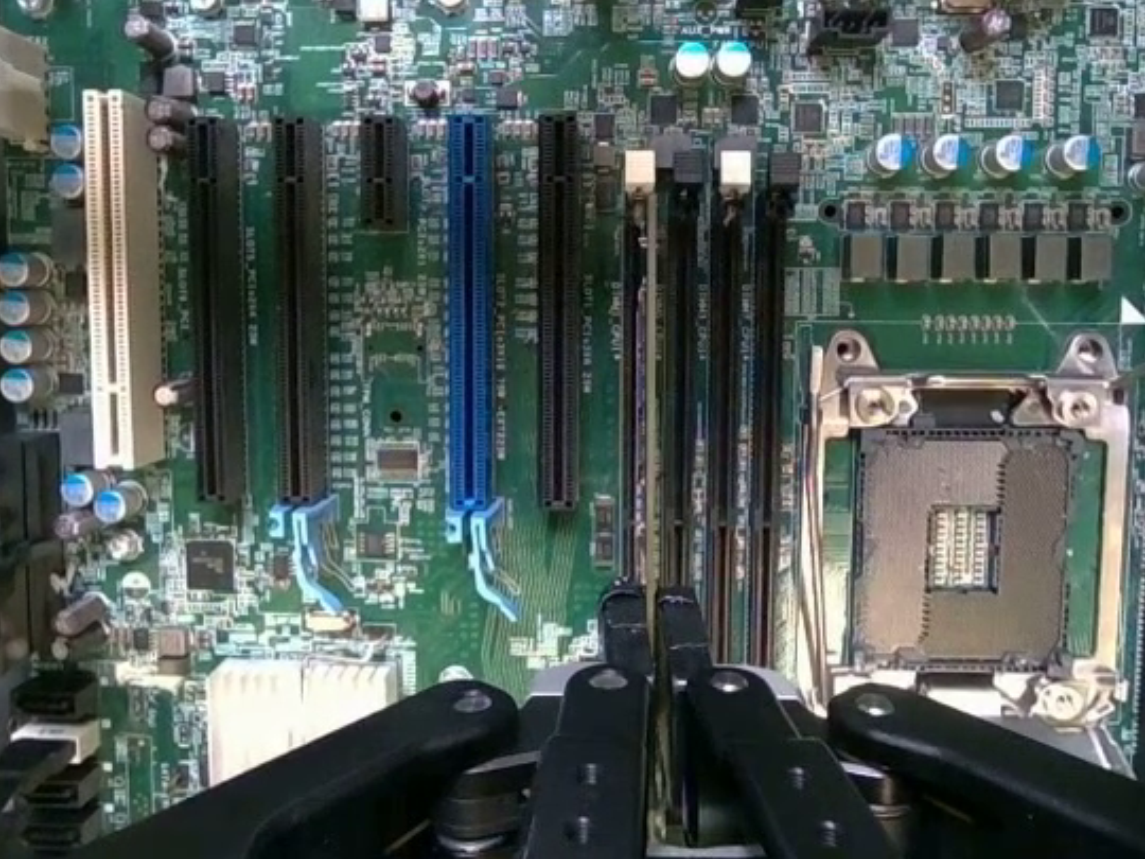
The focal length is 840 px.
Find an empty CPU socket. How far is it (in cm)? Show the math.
Pixel: (965, 537)
Opposite edges: (962, 667), (969, 432)
Apparent size = √((969 - 962)² + (667 - 432)²) = 235 px
Physical size ≈ 5.7 cm
Distance from the camera = focal length × physical size / apparent size = 840 × 5.7 / 235 = 20.4 cm
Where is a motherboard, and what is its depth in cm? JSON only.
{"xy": [410, 465], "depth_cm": 20.3}
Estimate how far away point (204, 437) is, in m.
0.197
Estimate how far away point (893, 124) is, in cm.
19.3
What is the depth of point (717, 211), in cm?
19.1
